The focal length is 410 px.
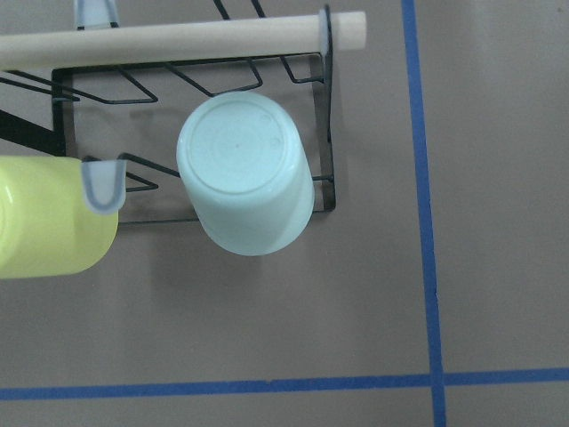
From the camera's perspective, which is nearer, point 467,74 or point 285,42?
point 285,42

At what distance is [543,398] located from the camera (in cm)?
32.1

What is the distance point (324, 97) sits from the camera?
0.338 metres

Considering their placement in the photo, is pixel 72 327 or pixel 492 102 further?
pixel 72 327

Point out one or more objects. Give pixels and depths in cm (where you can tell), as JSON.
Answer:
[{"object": "yellow-green cup", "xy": [44, 218], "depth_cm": 20.5}, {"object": "green cup", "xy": [250, 182], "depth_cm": 18.5}, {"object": "black wire rack", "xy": [324, 116]}, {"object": "wooden rod", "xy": [179, 40], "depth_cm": 17.2}]

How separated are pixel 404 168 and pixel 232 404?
0.785ft

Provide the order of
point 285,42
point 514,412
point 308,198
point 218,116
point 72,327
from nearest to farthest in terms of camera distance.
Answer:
point 285,42
point 218,116
point 308,198
point 514,412
point 72,327

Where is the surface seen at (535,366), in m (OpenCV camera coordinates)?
(0.197, 0.119, 0.322)

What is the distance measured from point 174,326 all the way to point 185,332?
0.033 ft

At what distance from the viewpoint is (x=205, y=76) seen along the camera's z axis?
0.350m

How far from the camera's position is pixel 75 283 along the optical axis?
35.4cm

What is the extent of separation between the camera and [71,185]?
0.736ft

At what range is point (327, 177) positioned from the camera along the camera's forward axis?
1.087ft

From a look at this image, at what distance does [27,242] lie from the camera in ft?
0.645

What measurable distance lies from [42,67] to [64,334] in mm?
253

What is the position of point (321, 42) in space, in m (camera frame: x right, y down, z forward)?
(0.015, -0.070, 0.168)

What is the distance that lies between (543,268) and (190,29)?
31.1cm

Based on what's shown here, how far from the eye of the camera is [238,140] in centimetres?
19.0
